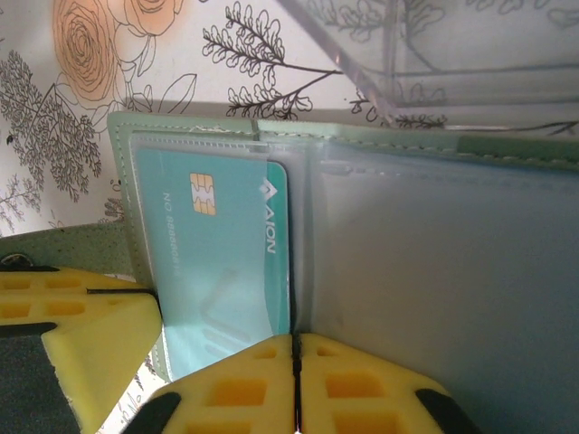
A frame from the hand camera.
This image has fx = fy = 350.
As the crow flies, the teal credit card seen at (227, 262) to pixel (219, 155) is 2.9 centimetres.
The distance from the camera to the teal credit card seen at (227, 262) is 9.6 centimetres.
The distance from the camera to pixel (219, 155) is 8.7 centimetres.
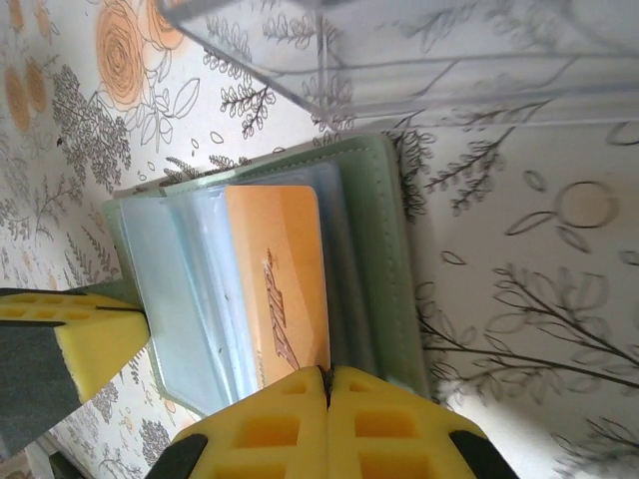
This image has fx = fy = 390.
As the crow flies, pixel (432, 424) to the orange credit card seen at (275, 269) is 5.1 centimetres.
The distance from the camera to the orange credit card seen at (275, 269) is 9.8 centimetres.
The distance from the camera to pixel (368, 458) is 5.8 centimetres.
